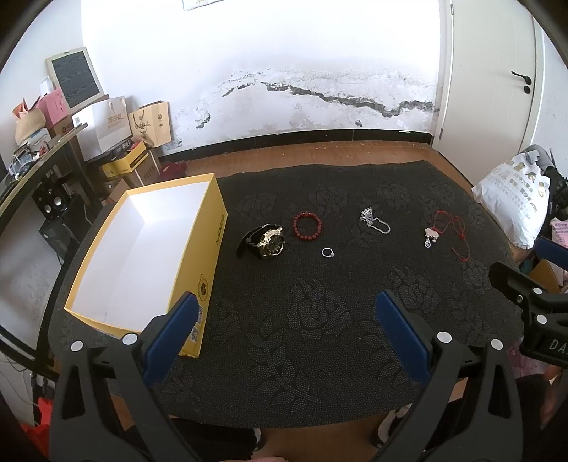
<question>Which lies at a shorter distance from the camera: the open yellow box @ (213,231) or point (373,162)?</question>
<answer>It's the open yellow box @ (213,231).</answer>
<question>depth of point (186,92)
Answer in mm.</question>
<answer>Roughly 1269 mm.</answer>
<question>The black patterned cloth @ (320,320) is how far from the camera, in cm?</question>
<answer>Close to 29.7 cm.</answer>
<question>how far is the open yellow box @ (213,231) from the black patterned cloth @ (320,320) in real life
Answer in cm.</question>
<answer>My estimate is 23.3 cm.</answer>
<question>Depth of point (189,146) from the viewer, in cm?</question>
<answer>159.8 cm, roughly.</answer>
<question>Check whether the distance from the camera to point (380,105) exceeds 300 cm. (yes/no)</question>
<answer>No</answer>
